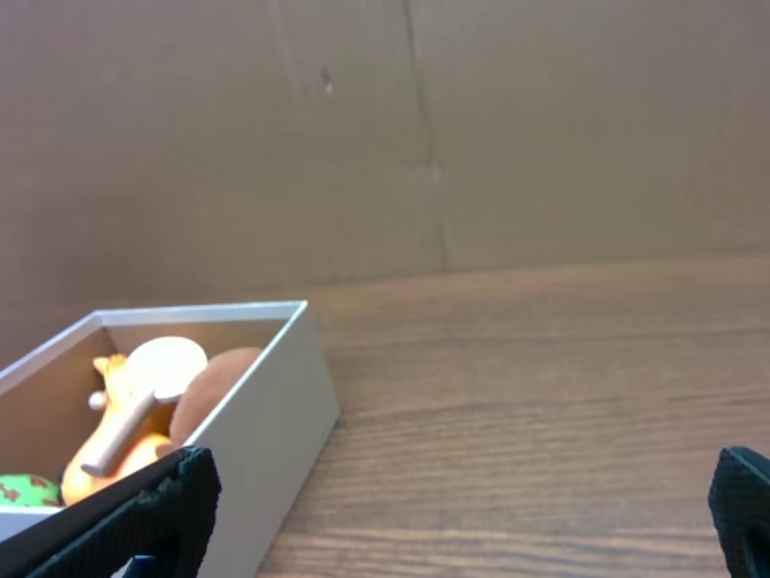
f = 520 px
Depth to the brown plush toy located at (228, 366), please. (in cm) No need to be exact. Spell it out.
Thirty-three centimetres
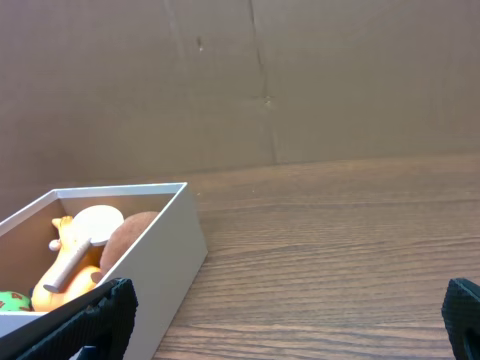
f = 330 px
Depth to the brown plush toy located at (129, 231), please. (in cm) No need to be exact. Spell it out.
Thirty-two centimetres
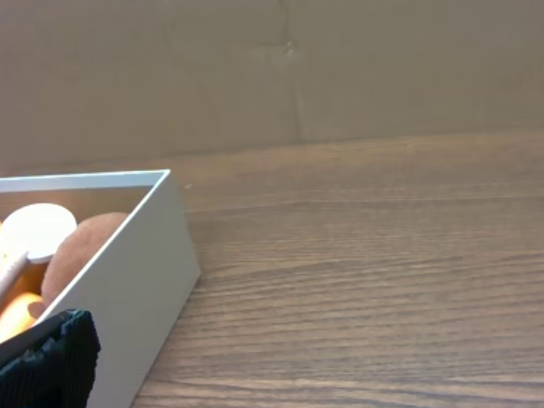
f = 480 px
Depth to the brown plush toy located at (77, 251), please. (in cm) No need to be exact. Spell it out.
Thirty-one centimetres
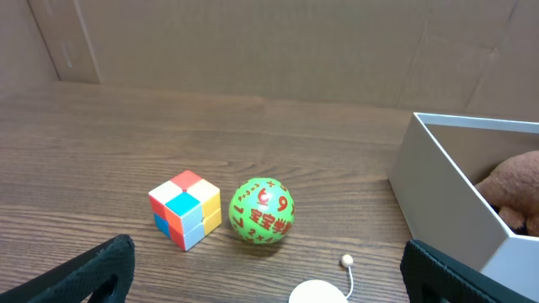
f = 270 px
Depth to the brown plush toy located at (508, 188), please. (in cm) No need to be exact. Spell it out.
Thirty centimetres
